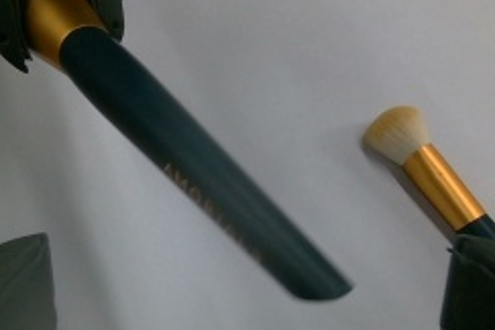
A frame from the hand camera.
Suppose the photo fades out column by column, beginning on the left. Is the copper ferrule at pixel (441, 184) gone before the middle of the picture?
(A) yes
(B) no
B
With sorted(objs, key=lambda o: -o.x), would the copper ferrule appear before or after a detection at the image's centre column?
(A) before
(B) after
A
